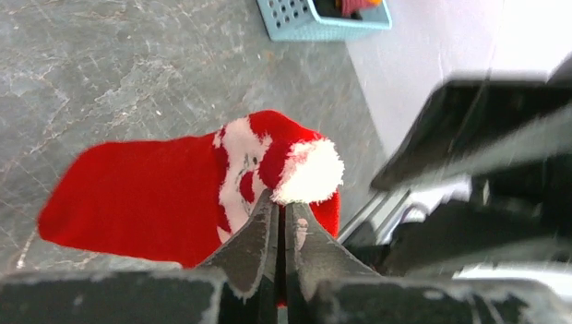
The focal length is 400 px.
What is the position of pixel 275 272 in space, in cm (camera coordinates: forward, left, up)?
(8.6, 0.2, -2.4)

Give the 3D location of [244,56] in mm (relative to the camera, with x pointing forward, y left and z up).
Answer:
(495, 51, 132)

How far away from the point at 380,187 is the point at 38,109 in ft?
0.839

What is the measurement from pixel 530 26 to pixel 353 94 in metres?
0.298

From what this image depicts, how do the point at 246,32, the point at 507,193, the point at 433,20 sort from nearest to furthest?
the point at 507,193 → the point at 246,32 → the point at 433,20

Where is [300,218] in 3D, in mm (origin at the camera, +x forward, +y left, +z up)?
(112, -4, -16)

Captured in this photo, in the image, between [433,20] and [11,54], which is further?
[433,20]

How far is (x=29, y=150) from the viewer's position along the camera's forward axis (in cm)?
28.1

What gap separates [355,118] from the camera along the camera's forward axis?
0.697 m

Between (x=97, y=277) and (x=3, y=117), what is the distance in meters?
0.300

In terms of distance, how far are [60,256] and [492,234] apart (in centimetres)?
27.6

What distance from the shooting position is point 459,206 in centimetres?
23.0

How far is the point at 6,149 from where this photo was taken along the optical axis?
0.270 meters

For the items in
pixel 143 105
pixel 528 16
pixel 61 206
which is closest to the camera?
pixel 61 206

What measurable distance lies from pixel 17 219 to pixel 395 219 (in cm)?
59.9

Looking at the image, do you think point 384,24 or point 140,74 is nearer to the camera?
point 140,74

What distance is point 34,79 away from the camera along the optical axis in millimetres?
293

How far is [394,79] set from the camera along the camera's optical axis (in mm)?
754

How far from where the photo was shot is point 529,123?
0.185 metres

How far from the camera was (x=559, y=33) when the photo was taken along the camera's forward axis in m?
0.603

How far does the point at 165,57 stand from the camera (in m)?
0.395

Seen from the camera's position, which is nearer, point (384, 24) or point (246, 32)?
point (246, 32)

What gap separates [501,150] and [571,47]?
0.581 m
